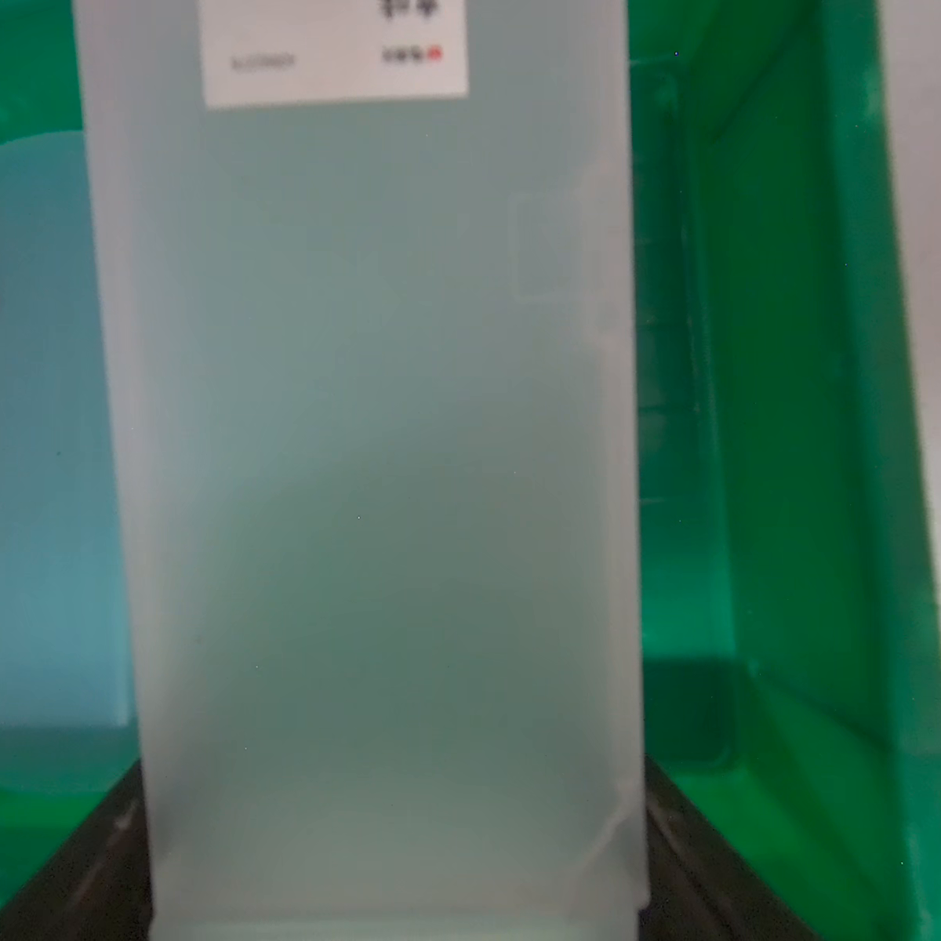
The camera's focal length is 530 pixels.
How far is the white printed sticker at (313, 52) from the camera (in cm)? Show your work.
Actual span ≈ 3.6 cm
Edges: (200, 55), (467, 48)
Span in the image = √((467 - 200)² + (55 - 48)²) = 267 px
Depth = focal length × actual span / span in the image = 530 × 3.6 / 267 = 7.1 cm
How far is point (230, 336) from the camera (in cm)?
7.5
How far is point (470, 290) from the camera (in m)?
0.074
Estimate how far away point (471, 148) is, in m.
0.072
